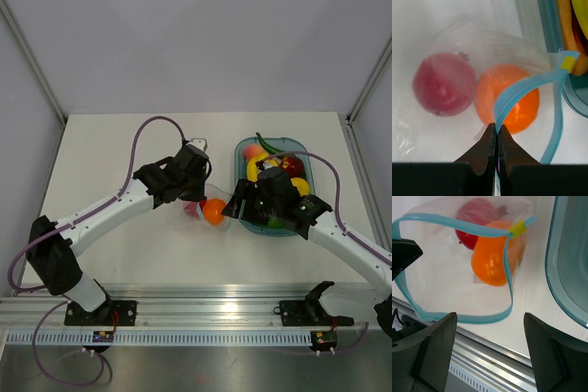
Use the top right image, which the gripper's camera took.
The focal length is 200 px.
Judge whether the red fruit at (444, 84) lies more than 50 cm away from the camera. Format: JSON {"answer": false}
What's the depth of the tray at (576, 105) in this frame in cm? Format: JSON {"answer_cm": 25.6}
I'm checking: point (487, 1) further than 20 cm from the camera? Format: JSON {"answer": true}
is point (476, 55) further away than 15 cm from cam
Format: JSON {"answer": true}
